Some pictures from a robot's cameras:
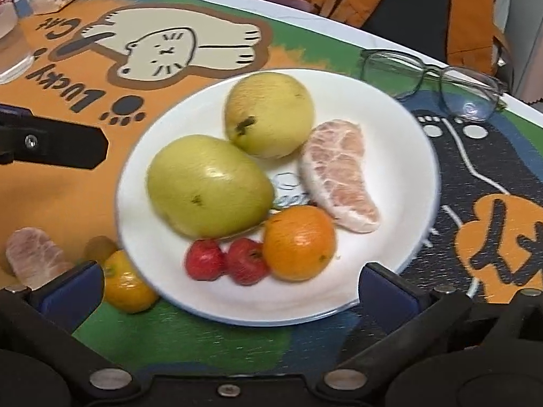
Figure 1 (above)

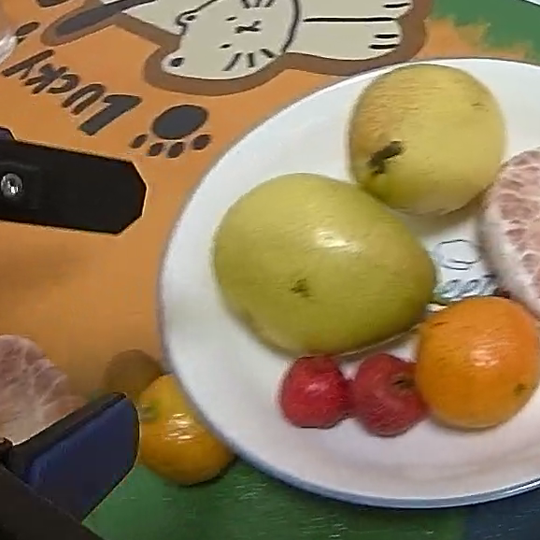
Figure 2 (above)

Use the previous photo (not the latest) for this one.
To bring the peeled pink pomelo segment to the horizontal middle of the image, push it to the right.
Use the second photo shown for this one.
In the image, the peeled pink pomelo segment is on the left.
